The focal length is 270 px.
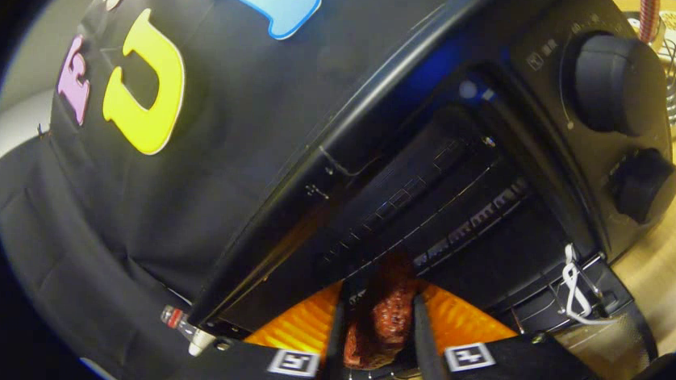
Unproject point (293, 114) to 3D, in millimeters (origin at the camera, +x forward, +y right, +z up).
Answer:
(410, -77, 140)

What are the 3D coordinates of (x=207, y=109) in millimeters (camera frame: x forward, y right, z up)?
(424, -251, 165)

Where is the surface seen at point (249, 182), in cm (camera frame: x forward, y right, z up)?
(49.7, -17.7, 1.4)

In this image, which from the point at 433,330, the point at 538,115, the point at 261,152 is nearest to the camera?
the point at 538,115

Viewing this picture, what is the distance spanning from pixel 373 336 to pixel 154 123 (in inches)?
23.16

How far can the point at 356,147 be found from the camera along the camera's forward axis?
6.2 cm

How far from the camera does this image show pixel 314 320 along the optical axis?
10.0 centimetres

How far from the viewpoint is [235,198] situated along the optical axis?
0.517m

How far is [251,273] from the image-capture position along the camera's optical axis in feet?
0.322

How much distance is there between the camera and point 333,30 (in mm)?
330

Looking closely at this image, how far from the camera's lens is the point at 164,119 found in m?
0.437

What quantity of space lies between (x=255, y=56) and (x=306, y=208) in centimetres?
41.2

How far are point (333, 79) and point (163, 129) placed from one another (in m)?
0.380

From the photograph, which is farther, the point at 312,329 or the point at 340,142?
the point at 312,329

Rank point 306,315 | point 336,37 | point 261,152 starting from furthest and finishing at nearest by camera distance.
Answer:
point 261,152
point 336,37
point 306,315

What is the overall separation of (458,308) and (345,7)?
0.435 meters

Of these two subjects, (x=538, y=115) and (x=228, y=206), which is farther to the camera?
(x=228, y=206)

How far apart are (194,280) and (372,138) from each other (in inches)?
30.67

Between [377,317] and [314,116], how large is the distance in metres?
0.366

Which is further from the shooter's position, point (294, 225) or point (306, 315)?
point (306, 315)

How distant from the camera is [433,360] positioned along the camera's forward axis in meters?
0.064

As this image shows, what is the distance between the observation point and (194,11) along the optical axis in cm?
32.8

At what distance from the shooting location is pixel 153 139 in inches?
18.25
